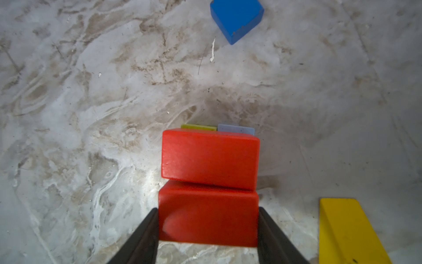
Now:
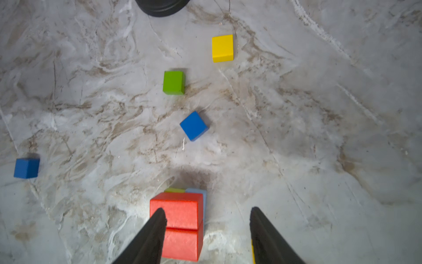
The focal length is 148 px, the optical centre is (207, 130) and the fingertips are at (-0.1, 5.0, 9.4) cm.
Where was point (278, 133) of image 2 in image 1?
[390, 28]
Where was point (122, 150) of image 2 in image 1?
[105, 63]
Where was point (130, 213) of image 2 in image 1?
[123, 163]
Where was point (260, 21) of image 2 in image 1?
out of view
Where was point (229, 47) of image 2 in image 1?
out of view
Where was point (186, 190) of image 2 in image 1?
[218, 129]
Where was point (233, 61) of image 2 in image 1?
out of view
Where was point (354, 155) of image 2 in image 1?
out of view
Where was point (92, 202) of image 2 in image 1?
[62, 147]
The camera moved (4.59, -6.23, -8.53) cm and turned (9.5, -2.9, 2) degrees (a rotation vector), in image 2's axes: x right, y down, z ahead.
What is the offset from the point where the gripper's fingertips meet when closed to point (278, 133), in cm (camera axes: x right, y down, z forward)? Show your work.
In image 1: (390, 28)
Lens distortion: small
With the camera's turn undone = (390, 28) rotated by (-9.5, 2.9, -2) degrees = (387, 50)
Shift in x = 387 - 278 = 109 px
Pixels from centre = 387 - 207 = 180 px
Depth = (focal length × move right - pixels from centre × move ahead) / shift = (148 × 4.59 - 180 × (-8.53)) / 109 = (679.32 - (-1535.4)) / 109 = 2214.72 / 109 = 20.3 cm
Right of the camera = (x - centre x) × depth / focal length = (278 - 207) × 20.3 / 148 = 9.7 cm
Down from the camera = (y - centre y) × depth / focal length = (133 - 130) × 20.3 / 148 = 0.4 cm
Offset = (right, down, depth) - fingertips = (9.7, 0.4, 20.3) - (-0.1, 5.0, 9.4) = (9.8, -4.6, 10.9) cm
If I closed now, would that point be between the fingertips? no
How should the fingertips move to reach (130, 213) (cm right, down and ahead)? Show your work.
In image 1: (123, 163)
Lens distortion: small, but non-square pixels can throw off triangulation
Estimated depth ≈ 22.8 cm
Right of the camera ≈ -12.0 cm
Down from the camera ≈ 12.0 cm
Offset = (right, down, depth) - fingertips = (-12.0, 12.0, 22.8) - (-0.1, 5.0, 9.4) = (-11.9, 7.0, 13.4) cm
If I closed now, would that point be between the fingertips? no
